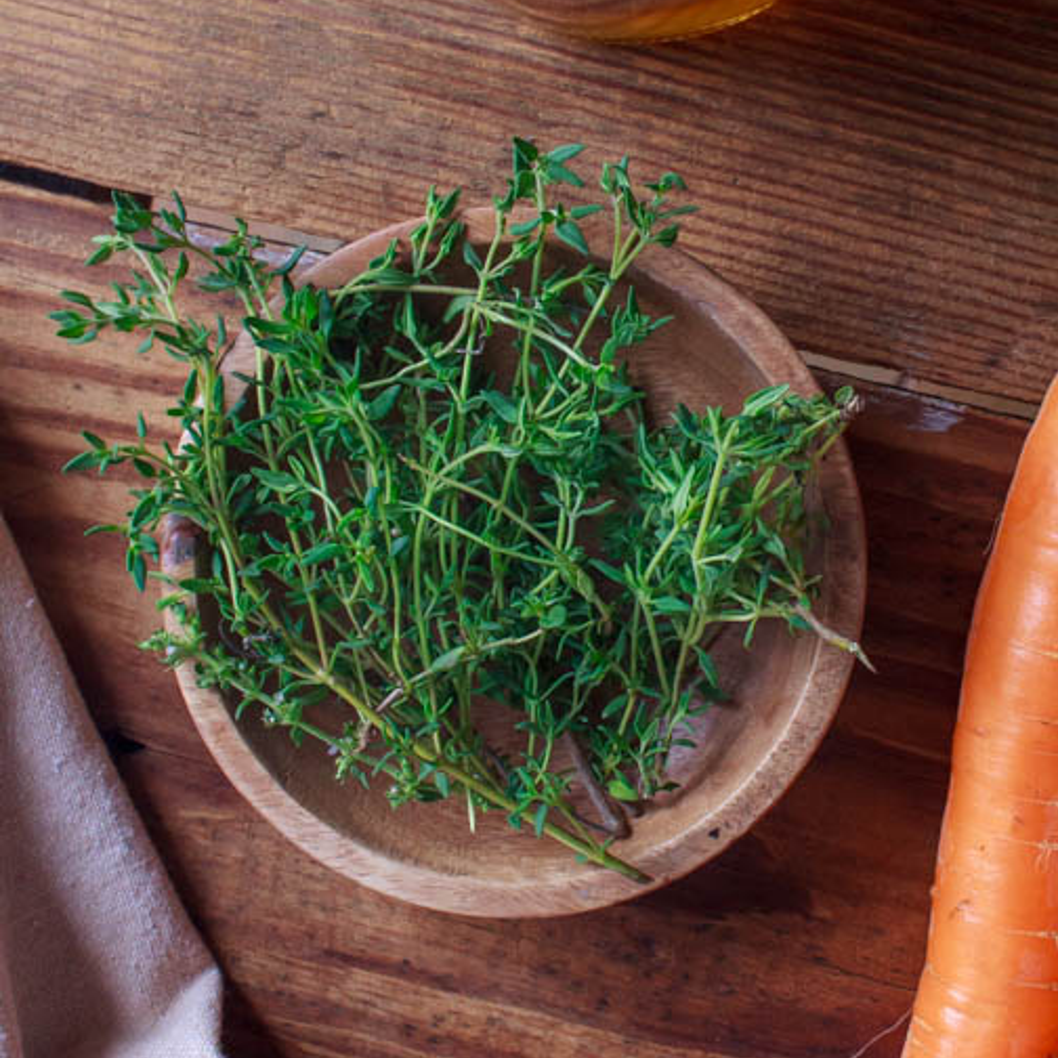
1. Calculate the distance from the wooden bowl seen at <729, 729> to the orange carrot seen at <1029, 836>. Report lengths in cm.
Around 5.4 centimetres.
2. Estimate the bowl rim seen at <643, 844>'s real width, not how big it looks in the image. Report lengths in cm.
Maybe 11.6 centimetres.
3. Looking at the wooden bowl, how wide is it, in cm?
Around 11.6 centimetres across.
